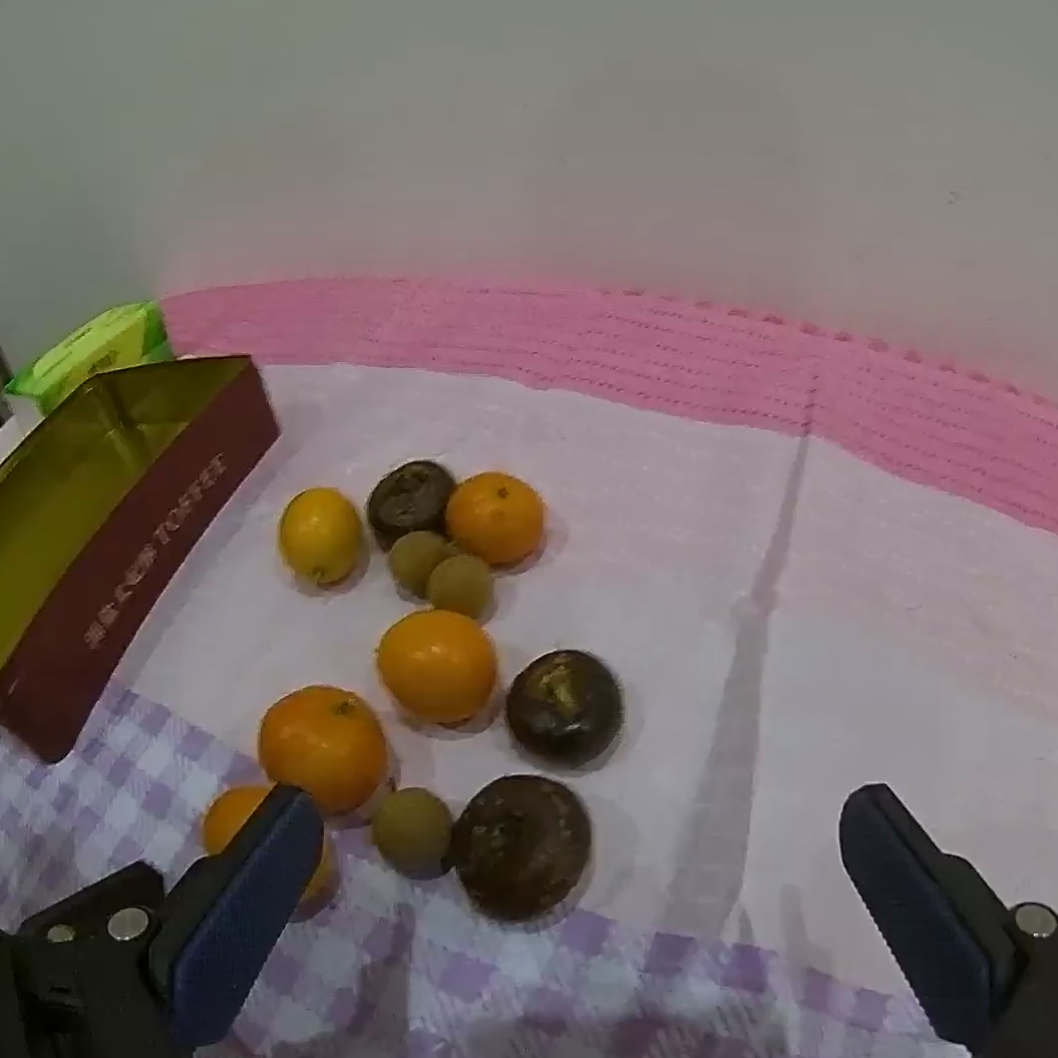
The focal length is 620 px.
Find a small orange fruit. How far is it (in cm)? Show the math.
Pixel: (437, 657)
Edges: (402, 619), (479, 711)
Span in pixels = √((479 − 402)² + (711 − 619)²) = 120 px
Physical span ≈ 3.9 cm
Distance = focal length × physical span ÷ span in pixels = 620 × 3.9 ÷ 120 = 20.1 cm
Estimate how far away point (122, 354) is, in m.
0.36
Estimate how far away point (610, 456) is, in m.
0.30
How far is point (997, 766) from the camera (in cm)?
18.5
